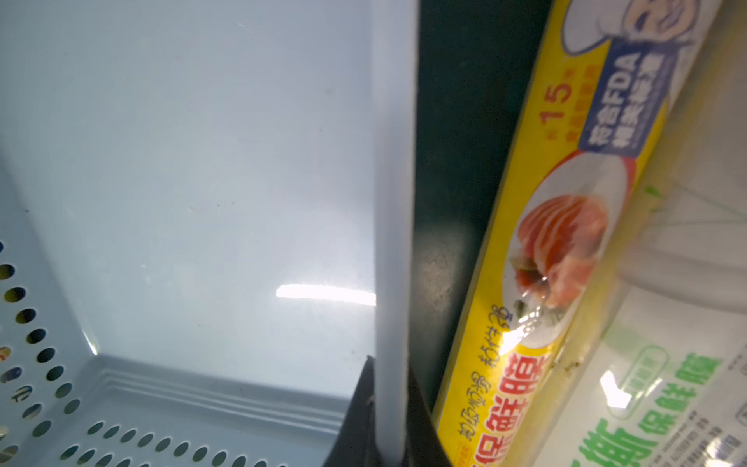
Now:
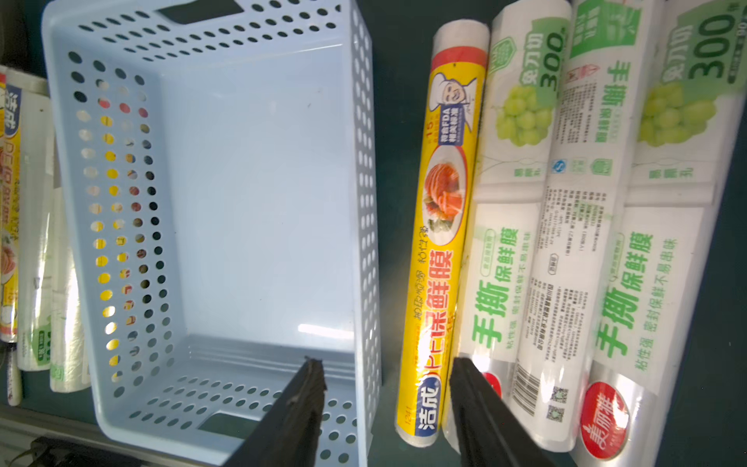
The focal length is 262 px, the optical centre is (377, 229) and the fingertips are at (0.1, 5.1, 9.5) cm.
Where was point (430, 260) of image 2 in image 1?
[507, 367]
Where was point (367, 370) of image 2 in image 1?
out of view
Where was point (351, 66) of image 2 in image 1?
out of view
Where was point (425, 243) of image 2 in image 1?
[501, 337]
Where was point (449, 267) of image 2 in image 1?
[538, 378]
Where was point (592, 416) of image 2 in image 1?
out of view
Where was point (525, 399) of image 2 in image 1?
out of view
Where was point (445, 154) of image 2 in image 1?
[591, 175]
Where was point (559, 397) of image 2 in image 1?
out of view
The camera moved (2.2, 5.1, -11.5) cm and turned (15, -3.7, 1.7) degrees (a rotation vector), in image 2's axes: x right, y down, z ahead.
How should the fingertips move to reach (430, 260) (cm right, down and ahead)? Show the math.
In image 1: (507, 367)
Lens distortion: small
With the camera's turn undone = (507, 367) rotated by (-15, 3.7, -1.7) degrees = (565, 475)
Disparity in y = 475 − 260 = 215 px
Pixels from centre = 475 − 229 = 246 px
Depth = (focal length × move down − pixels from centre × move ahead) ÷ disparity = (262 × 5.1 − 246 × (-11.5)) ÷ 215 = (1336.2 − (-2829)) ÷ 215 = 4165.2 ÷ 215 = 19.4 cm
Right of the camera ≈ 3.9 cm
Down from the camera ≈ 2.1 cm
Offset = (right, down, depth) − fingertips = (3.9, 2.1, 19.4) − (0.1, 5.1, 9.5) = (3.8, -3.0, 9.9) cm
Between the fingers? no
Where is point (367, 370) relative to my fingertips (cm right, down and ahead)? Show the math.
In image 1: out of view, so can't triangulate
Depth by eye ≈ 18.0 cm
Right of the camera ≈ -0.7 cm
Down from the camera ≈ 9.0 cm
Offset = (right, down, depth) − fingertips = (-0.7, 9.0, 18.0) − (0.1, 5.1, 9.5) = (-0.8, 3.9, 8.5) cm
Between the fingers? no
